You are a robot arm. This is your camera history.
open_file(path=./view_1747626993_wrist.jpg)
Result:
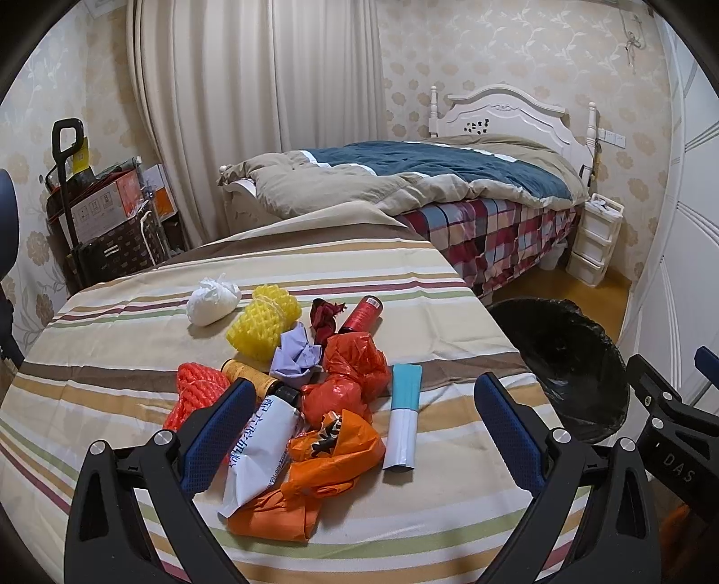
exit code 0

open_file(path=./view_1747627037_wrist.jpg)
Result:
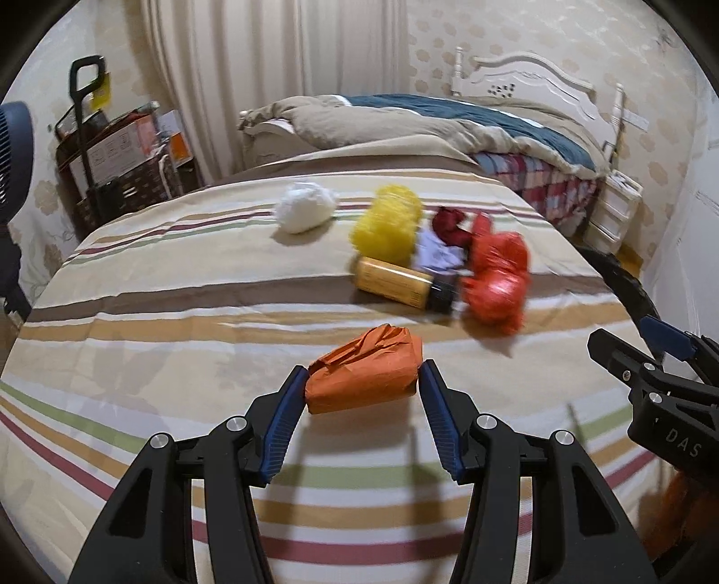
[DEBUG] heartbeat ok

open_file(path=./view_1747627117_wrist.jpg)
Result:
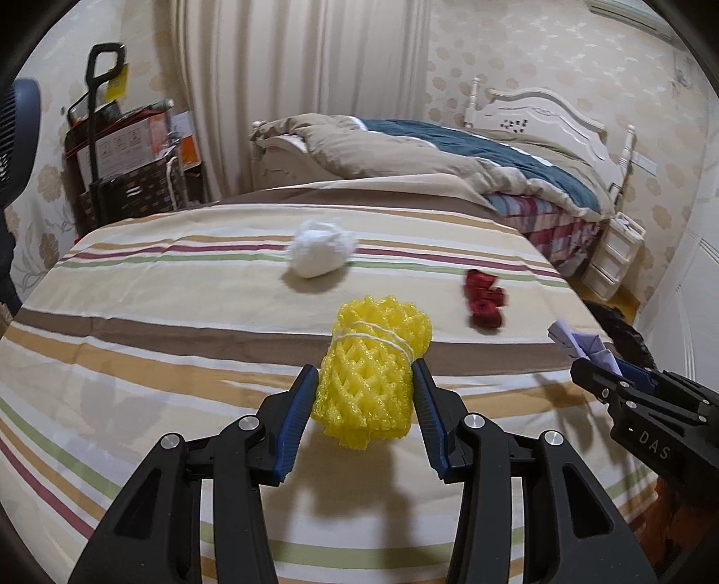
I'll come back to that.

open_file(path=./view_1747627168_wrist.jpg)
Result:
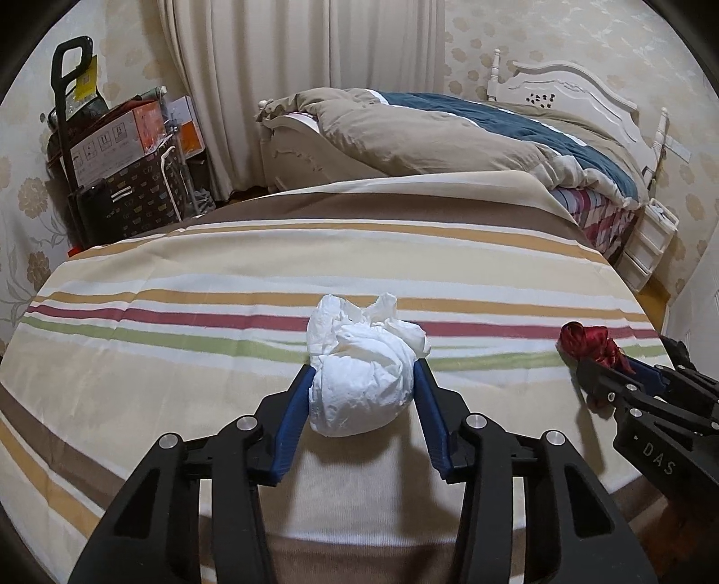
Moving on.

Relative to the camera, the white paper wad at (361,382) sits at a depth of 0.10 meters.
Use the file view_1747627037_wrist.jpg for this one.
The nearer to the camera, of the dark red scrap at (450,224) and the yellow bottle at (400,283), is the yellow bottle.
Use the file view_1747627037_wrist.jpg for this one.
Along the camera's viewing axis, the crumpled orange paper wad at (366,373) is 0.11 meters out.
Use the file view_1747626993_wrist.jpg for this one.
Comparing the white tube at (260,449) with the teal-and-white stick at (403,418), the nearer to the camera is the white tube.
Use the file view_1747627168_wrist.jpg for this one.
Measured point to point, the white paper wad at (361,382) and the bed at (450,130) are 0.45 meters apart.
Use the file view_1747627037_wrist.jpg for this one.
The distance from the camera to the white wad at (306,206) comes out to 0.23 meters.
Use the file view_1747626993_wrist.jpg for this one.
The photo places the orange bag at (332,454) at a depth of 0.14 meters.
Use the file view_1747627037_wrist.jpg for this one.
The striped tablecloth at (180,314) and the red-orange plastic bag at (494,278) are 0.23 meters apart.
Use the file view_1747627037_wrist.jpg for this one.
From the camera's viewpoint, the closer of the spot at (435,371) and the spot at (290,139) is the spot at (435,371).
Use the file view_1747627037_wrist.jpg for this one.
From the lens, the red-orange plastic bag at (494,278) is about 0.16 meters away.
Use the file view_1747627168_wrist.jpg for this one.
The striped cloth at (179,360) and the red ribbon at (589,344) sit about 0.25 meters from each other.
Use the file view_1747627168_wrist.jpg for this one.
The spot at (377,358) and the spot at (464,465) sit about 0.05 meters from each other.
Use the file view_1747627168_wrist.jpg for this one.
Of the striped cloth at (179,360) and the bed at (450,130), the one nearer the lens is the striped cloth.
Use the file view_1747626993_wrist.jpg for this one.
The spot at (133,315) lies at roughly 0.30 meters from the camera.
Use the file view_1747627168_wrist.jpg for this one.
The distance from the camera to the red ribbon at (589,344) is 0.12 meters.
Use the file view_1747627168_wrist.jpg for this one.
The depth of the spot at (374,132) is 0.43 meters.
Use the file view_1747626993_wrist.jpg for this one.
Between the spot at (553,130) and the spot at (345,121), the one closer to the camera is the spot at (553,130).
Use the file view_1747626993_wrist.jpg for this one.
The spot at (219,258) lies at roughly 0.40 meters from the camera.
